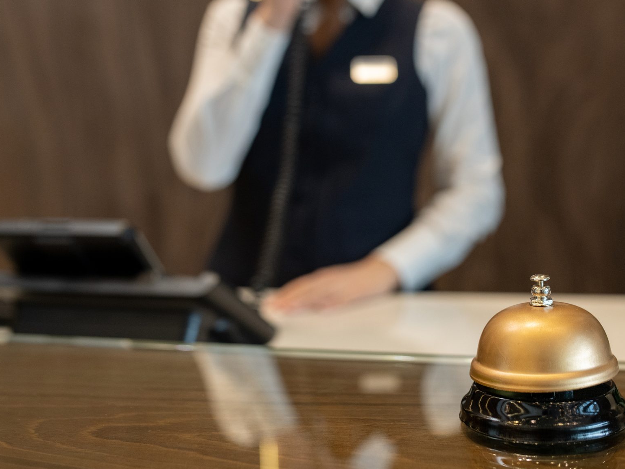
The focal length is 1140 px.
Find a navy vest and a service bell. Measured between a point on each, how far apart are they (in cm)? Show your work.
Navy vest: at (334, 155), depth ~ 146.2 cm
Service bell: at (545, 380), depth ~ 61.4 cm
Offset across the image ~ 23.6 cm
Depth offset = 146.2 - 61.4 = 84.8 cm
Total distance = sqrt(offset across the image**2 + depth offset**2) = sqrt(23.6**2 + 84.8**2) = 88.0 cm
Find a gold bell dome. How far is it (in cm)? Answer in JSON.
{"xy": [544, 347], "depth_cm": 61.6}
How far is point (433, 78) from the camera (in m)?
1.495
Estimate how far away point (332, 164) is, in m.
1.465
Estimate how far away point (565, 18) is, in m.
1.855
